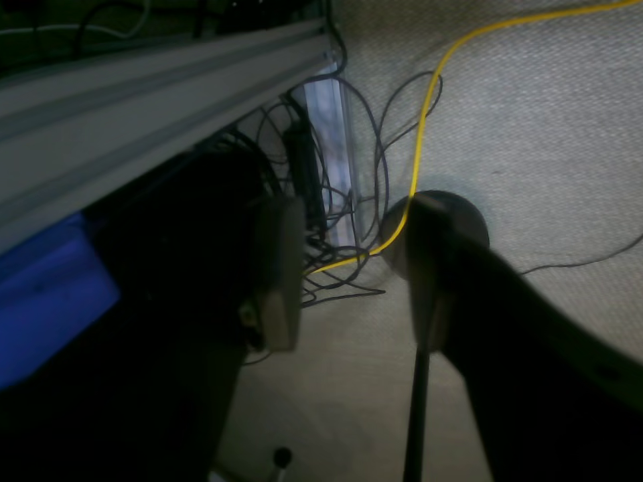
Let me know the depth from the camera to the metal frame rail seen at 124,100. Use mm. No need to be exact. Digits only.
219

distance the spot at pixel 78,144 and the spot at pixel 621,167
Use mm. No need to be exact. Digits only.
694

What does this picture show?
A dim view past two dark gripper fingers shows a yellow cable and tangled black wires on a grey textured surface, beside a metal rail.

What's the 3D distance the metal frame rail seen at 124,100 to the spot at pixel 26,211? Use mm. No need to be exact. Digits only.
83

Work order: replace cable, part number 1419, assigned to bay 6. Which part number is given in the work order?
Part number 1419

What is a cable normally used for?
A cable is used to carry power or data between devices.

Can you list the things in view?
There are gripper fingers, a yellow cable, thin black wires, metal rails, a dark round object with a black rod below it, and something blue at the left.

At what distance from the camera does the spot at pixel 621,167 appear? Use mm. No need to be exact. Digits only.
542

